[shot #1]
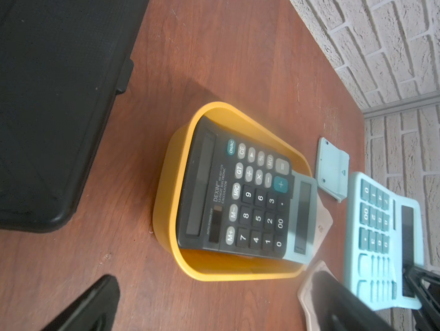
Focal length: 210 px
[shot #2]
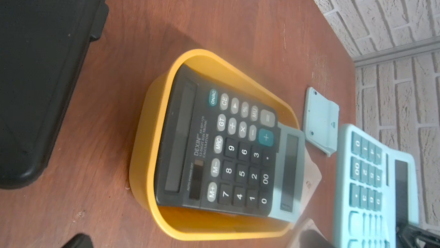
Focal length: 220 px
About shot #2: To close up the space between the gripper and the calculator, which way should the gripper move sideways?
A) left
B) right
B) right
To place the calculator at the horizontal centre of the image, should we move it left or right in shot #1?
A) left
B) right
A) left
